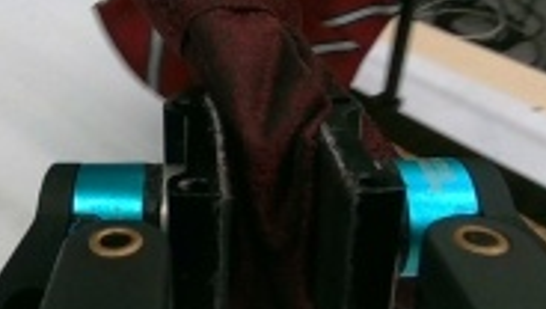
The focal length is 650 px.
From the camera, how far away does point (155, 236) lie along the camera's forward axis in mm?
69

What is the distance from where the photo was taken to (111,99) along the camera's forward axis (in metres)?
0.351

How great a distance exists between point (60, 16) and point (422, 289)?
38.8cm

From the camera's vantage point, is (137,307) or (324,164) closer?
(137,307)

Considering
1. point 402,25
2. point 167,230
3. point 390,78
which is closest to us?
point 167,230

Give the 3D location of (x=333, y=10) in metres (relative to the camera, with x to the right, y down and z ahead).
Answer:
(0.028, -0.069, 0.311)

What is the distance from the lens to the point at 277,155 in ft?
0.305

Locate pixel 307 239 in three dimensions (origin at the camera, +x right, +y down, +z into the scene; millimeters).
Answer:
(4, 12, 94)

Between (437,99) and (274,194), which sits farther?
(437,99)

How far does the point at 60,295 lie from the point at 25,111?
30.4 cm

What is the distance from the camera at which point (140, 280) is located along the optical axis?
0.205 ft

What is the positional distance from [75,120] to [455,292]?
29.9 cm

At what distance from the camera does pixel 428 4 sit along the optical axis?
5.603 feet

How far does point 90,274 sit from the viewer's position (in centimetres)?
6.3

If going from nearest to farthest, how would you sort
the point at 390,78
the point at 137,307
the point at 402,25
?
1. the point at 137,307
2. the point at 402,25
3. the point at 390,78

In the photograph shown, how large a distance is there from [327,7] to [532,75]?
0.568ft

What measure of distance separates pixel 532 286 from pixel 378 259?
0.019 m

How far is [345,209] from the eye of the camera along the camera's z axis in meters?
0.081

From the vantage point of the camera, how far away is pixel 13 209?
0.287 m

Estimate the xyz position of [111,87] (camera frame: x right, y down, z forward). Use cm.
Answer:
(-9.3, -3.8, 35.9)

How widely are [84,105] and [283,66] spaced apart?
0.271 meters

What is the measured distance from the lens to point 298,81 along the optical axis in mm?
97

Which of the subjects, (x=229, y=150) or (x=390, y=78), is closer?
(x=229, y=150)
